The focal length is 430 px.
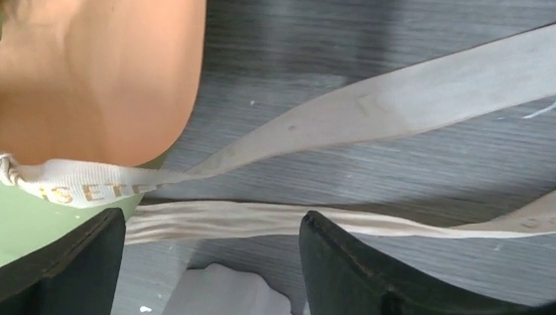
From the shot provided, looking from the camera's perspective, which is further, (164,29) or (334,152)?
(334,152)

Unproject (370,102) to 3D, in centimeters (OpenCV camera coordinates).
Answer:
(3.6, -2.1, 17.6)

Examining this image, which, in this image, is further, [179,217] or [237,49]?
[179,217]

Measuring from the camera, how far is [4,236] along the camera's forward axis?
16.5 cm

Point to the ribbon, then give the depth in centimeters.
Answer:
[397, 106], 17.5 centimeters

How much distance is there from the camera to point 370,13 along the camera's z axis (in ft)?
0.52

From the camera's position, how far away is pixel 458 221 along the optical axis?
200 millimetres

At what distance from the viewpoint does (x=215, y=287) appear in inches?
9.58

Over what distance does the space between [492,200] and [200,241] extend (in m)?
0.15

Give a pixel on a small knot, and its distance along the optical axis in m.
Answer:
(5, 165), 0.135 m

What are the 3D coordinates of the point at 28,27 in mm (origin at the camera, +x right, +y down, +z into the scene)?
(-117, -61, 187)

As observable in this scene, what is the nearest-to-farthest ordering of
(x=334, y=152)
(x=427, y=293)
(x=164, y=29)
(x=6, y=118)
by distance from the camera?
(x=427, y=293) < (x=164, y=29) < (x=334, y=152) < (x=6, y=118)

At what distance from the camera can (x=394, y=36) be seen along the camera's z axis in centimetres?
16.0

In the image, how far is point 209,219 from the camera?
233 millimetres

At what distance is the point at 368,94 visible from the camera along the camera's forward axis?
6.87 inches

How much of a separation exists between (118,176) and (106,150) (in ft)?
0.24

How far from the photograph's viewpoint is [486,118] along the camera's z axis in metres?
0.17

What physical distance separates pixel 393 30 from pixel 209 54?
72mm

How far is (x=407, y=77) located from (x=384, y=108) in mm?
15
